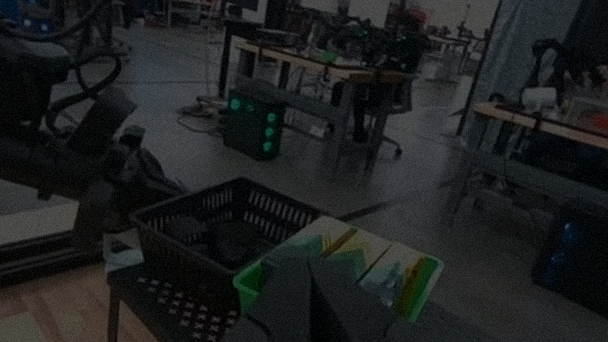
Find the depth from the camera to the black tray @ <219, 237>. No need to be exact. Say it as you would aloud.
forty-one centimetres
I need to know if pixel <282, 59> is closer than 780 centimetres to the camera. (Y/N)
Y
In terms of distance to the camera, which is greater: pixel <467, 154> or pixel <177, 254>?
pixel <467, 154>
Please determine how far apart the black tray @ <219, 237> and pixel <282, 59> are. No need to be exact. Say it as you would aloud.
three hundred twenty-four centimetres
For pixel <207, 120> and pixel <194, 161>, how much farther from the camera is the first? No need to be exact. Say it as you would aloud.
one hundred one centimetres
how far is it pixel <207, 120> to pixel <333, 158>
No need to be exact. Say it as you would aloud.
one hundred forty-four centimetres
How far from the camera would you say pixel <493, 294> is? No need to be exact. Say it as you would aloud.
two hundred forty-seven centimetres
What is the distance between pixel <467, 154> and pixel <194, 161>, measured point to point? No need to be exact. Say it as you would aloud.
one hundred eighty-seven centimetres
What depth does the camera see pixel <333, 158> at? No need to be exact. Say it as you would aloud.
three hundred fifty-two centimetres
